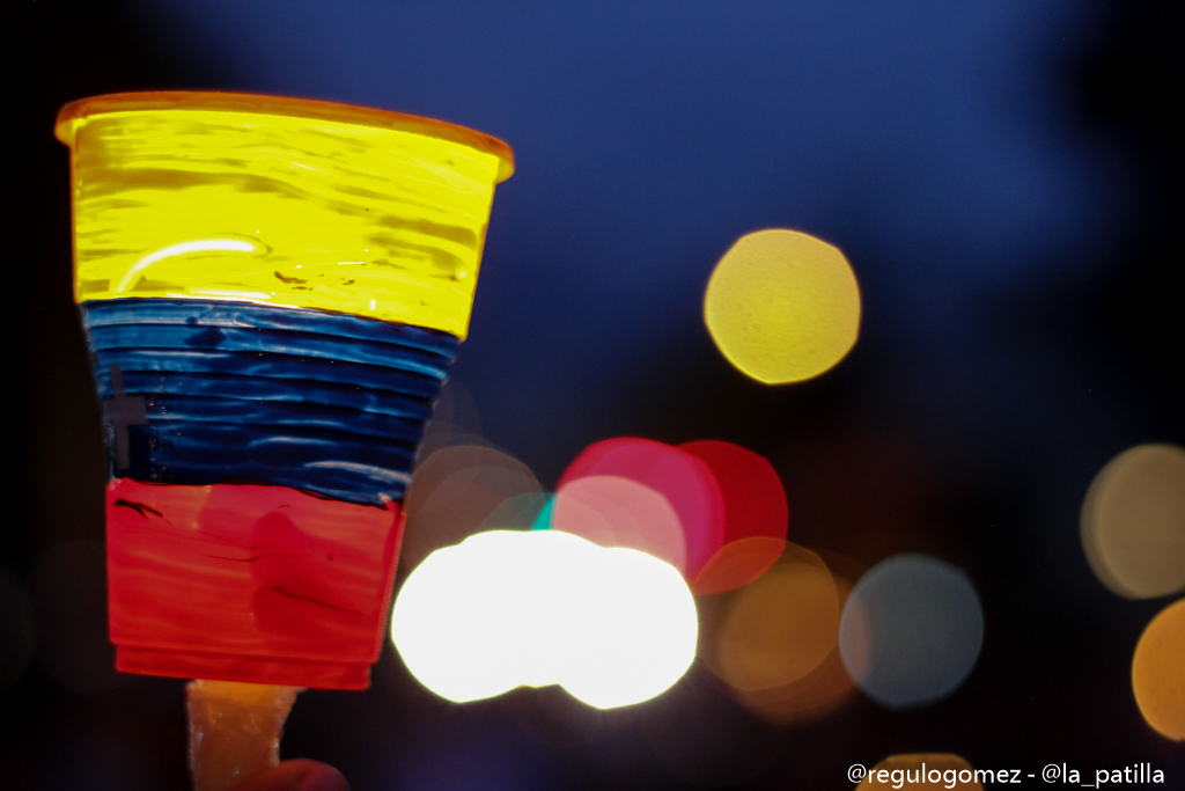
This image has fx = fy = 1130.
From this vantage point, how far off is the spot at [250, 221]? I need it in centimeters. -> 17.5 cm
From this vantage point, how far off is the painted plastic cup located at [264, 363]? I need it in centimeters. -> 17.8 cm
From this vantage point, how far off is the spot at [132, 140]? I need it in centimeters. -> 17.6 cm
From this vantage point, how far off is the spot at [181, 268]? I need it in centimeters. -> 17.6 cm
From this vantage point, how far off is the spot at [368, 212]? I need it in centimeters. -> 17.9 cm
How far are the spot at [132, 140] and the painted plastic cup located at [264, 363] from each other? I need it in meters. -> 0.040 m
